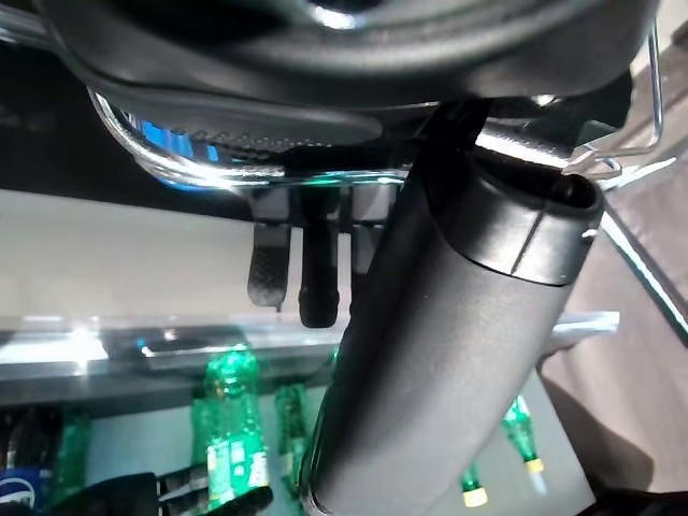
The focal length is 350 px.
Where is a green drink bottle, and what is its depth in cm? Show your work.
Pixel: (238, 478)
Edge pixels: (209, 427), (260, 425)
Size in the image = sqrt((260 - 209)^2 + (427 - 425)^2) = 51 px
Physical size ≈ 4.9 cm
Distance from the camera = focal length * physical size / size in the image = 350 * 4.9 / 51 = 33.6 cm
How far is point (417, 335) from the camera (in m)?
0.07
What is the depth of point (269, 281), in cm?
13.4
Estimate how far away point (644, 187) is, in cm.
78.5
